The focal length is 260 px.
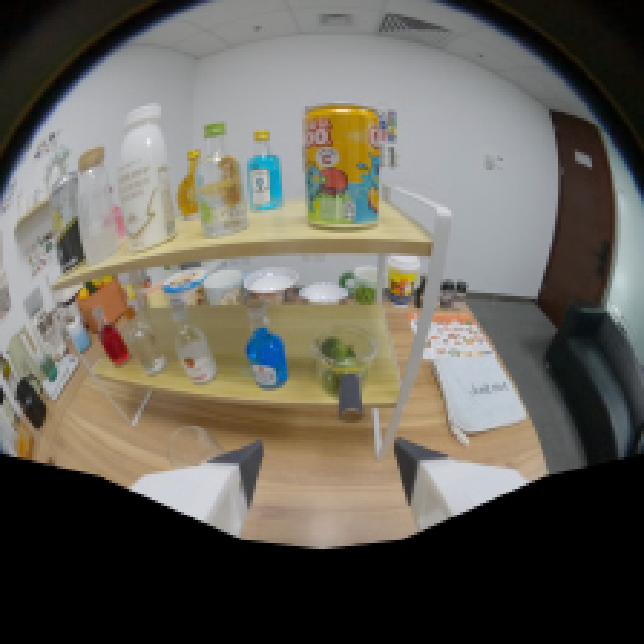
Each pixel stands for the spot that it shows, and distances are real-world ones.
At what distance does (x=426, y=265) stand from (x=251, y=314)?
6.878 ft

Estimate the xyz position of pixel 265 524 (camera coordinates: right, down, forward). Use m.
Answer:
(-0.078, 0.279, 0.257)

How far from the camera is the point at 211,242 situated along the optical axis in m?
0.165

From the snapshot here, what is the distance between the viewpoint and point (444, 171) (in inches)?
60.27

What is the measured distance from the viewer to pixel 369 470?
1.084 feet

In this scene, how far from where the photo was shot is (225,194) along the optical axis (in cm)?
15.8

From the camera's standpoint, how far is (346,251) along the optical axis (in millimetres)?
158

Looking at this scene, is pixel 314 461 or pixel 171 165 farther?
pixel 171 165

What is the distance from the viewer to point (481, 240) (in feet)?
6.013

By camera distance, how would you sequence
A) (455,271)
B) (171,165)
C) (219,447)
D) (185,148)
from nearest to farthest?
(219,447)
(171,165)
(185,148)
(455,271)

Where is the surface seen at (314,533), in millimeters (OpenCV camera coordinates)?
(-10, 283, 249)

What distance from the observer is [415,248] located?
0.154 metres

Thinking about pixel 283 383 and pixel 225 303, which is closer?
pixel 283 383

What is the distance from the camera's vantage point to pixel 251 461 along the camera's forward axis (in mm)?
105

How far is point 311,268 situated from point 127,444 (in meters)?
1.943

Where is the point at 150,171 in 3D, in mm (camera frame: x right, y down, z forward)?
(-145, -129, 142)

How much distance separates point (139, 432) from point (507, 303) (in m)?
2.954

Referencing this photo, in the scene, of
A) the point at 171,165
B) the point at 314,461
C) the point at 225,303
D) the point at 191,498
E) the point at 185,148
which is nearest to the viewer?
the point at 191,498

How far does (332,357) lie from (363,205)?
160 mm

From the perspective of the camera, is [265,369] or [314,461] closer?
[265,369]

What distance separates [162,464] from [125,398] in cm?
21.9

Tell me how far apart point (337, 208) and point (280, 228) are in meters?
0.050

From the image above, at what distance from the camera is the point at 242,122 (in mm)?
1382
